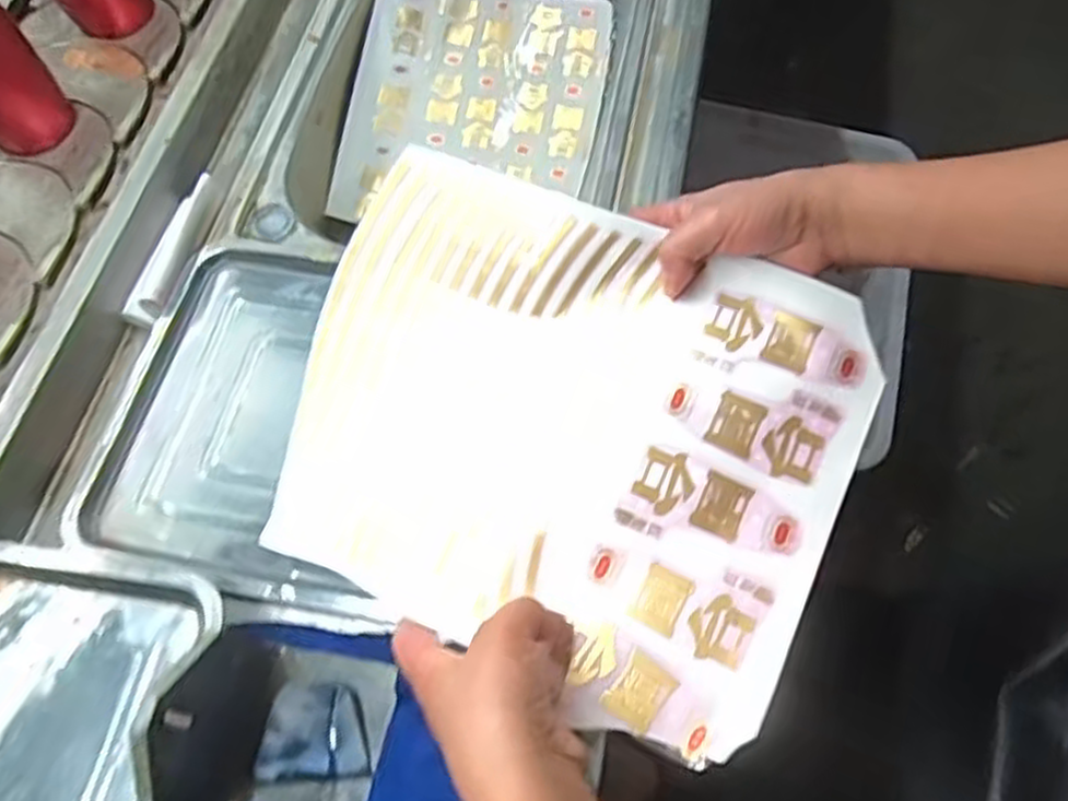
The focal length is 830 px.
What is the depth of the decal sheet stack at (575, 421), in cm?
46.2
